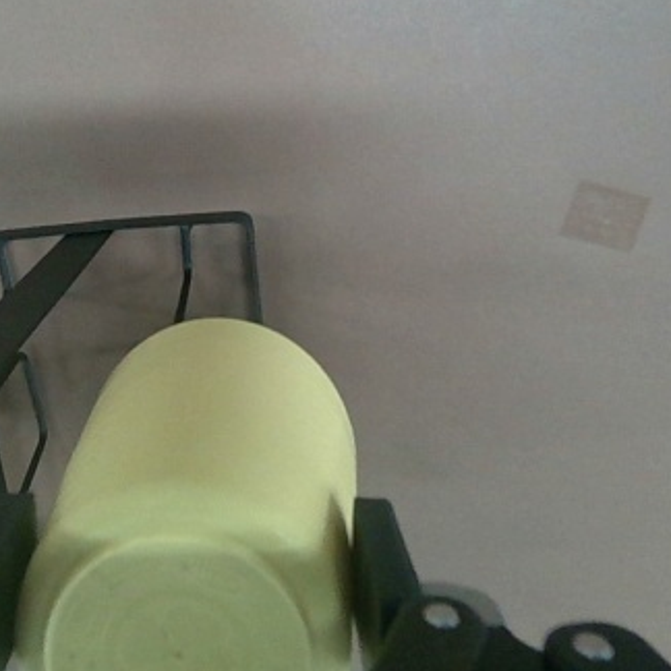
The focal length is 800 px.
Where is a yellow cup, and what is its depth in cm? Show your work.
Position in the image: (189, 614)
Edge pixels: (48, 524), (348, 535)
Apparent span = sqrt((348 - 48)^2 + (535 - 524)^2) = 300 px
True span: about 5.2 cm
Distance = focal length * true span / apparent span = 800 * 5.2 / 300 = 13.9 cm
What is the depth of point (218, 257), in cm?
33.3
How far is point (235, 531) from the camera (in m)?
0.127
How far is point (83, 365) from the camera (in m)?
0.351
